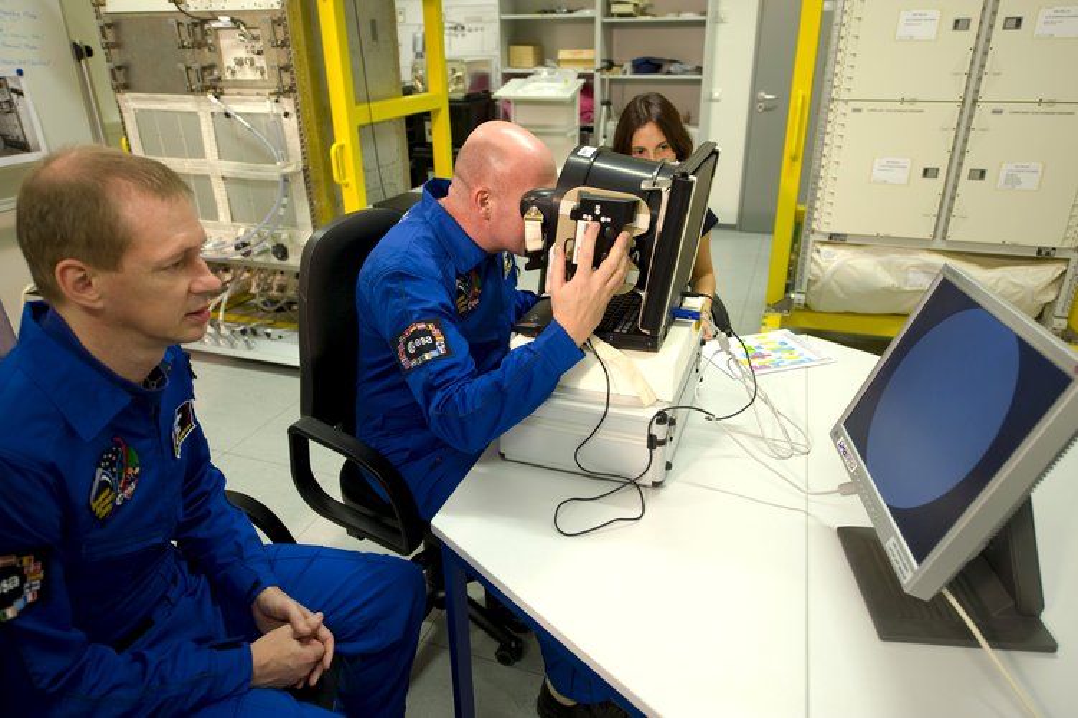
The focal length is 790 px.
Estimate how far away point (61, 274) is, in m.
0.98
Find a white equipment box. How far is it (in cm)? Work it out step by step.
Location: (625, 415)
Endpoints: (510, 460), (699, 369)
Size in pixels = sqrt((699 - 510)**2 + (460 - 369)**2) = 210 px
Actual size ~ 34.5 cm
Distance from the camera = focal length * actual size / size in pixels = 790 * 34.5 / 210 = 129.8 cm
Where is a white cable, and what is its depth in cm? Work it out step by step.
Location: (277, 200)
Endpoints: (254, 249), (270, 106)
Size in pixels = sqrt((270 - 254)**2 + (249 - 106)**2) = 144 px
Actual size ~ 51.7 cm
Distance from the camera = focal length * actual size / size in pixels = 790 * 51.7 / 144 = 283.6 cm
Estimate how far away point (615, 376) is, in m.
1.27
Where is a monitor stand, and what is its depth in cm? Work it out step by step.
Location: (973, 588)
Endpoints: (859, 585), (1042, 599)
Size in pixels = sqrt((1042 - 859)**2 + (599 - 585)**2) = 184 px
Actual size ~ 24.4 cm
Distance from the camera = focal length * actual size / size in pixels = 790 * 24.4 / 184 = 104.8 cm
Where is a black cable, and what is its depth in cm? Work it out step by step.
Location: (648, 444)
Endpoints: (554, 524), (747, 348)
Size in pixels = sqrt((747 - 554)**2 + (524 - 348)**2) = 261 px
Actual size ~ 43.9 cm
Distance from the camera = focal length * actual size / size in pixels = 790 * 43.9 / 261 = 132.9 cm
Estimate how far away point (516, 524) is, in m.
1.25
